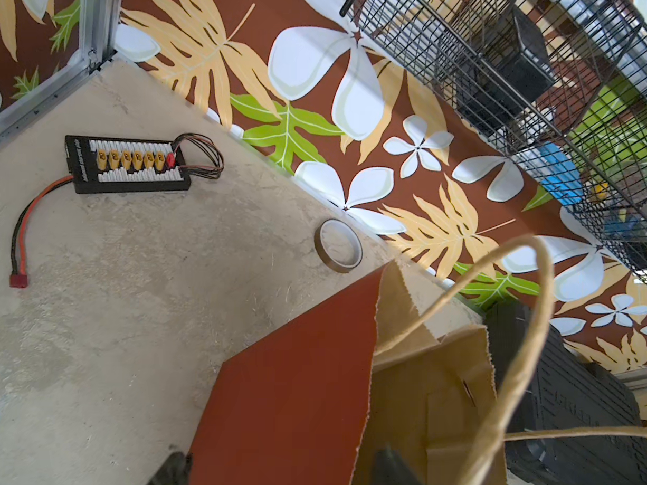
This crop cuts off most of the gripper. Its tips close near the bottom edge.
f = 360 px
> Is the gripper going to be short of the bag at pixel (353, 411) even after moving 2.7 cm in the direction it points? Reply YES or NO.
YES
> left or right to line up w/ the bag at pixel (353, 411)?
right
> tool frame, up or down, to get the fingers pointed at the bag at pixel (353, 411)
down
